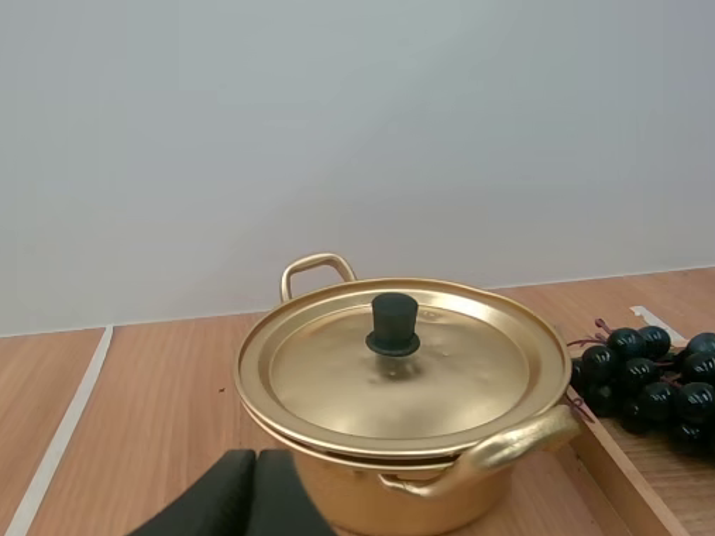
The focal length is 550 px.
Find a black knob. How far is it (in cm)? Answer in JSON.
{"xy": [394, 339], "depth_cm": 27.7}
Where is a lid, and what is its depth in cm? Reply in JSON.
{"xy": [389, 367], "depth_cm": 26.9}
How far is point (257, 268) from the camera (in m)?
0.477
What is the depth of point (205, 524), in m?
0.084
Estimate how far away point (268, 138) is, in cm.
42.1
